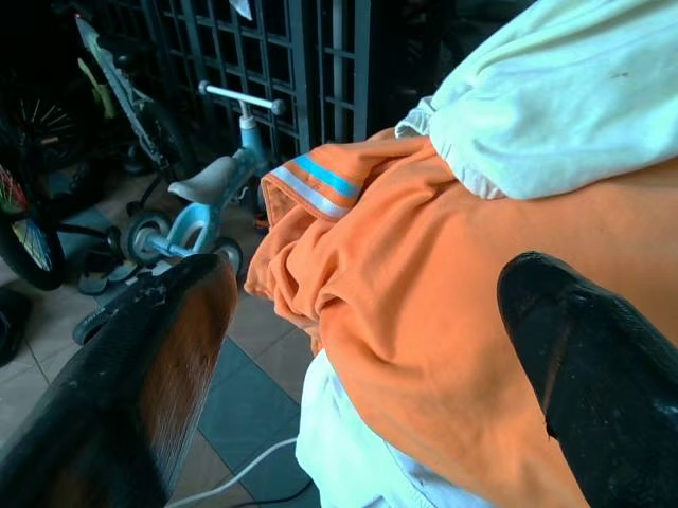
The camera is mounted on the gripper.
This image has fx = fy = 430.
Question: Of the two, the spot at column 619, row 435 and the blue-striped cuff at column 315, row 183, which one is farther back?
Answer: blue-striped cuff at column 315, row 183

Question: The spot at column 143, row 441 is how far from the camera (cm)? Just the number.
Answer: 6.1

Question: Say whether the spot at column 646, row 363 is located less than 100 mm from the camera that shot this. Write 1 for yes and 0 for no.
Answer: 1

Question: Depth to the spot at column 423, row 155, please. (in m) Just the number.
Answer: 0.229

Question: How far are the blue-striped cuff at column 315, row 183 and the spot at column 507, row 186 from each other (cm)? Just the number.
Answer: 12.5

